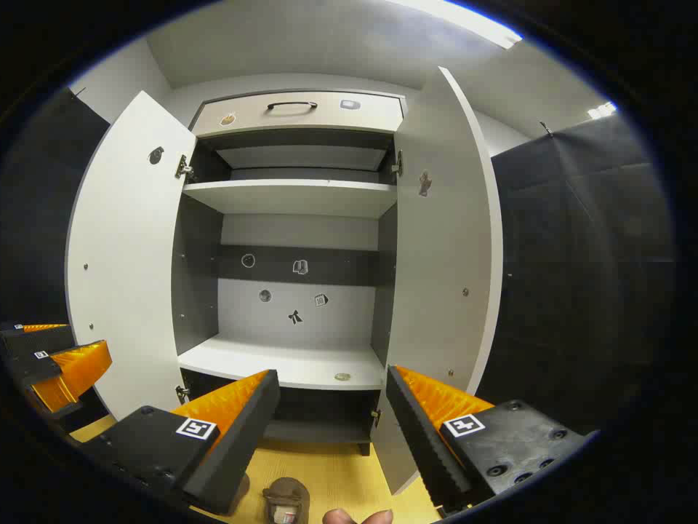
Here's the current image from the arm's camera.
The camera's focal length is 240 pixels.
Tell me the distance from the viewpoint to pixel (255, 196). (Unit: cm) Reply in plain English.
The scene depth at pixel (255, 196) is 52.1 cm.
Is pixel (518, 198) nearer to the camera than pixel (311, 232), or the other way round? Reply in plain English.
Between pixel (311, 232) and pixel (518, 198), the one closer to the camera is pixel (311, 232).
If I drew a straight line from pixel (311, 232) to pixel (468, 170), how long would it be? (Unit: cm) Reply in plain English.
distance from pixel (311, 232) to pixel (468, 170) is roughly 57.7 cm
